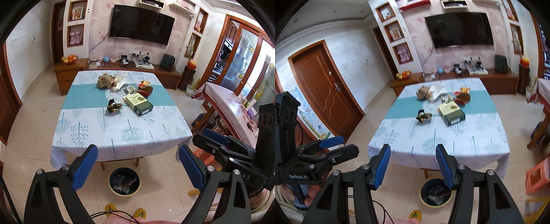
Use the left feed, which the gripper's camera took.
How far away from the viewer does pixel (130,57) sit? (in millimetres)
1759 millimetres
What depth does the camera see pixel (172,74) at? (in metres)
1.819 metres
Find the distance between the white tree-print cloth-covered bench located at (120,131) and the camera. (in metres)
0.437 metres
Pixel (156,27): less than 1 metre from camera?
no
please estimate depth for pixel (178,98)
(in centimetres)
192.5 centimetres
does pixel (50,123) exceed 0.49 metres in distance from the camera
yes
